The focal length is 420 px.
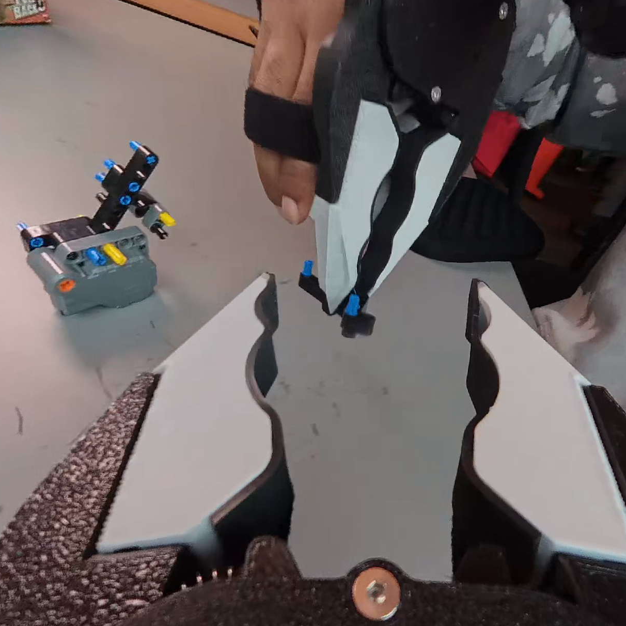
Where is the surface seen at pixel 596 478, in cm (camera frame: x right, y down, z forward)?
(4.9, 2.8, 6.3)

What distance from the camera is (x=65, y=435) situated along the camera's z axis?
0.638 feet

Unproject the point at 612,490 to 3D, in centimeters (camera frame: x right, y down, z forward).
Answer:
(5.0, 2.9, 6.0)

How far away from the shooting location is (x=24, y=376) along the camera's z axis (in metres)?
0.210

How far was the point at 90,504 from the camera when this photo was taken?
0.071 m

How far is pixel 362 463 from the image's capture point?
207 mm

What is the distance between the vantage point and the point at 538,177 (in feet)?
7.506

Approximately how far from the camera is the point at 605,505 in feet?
0.192

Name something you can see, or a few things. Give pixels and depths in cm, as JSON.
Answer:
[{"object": "beam", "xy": [357, 323], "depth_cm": 19.7}, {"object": "partial build", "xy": [92, 258], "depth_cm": 21.9}]

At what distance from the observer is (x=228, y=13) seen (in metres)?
0.606

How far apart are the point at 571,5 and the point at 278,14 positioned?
0.115 m

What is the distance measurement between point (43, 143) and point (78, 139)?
24mm

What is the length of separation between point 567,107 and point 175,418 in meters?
0.389

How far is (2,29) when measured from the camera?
0.460 meters
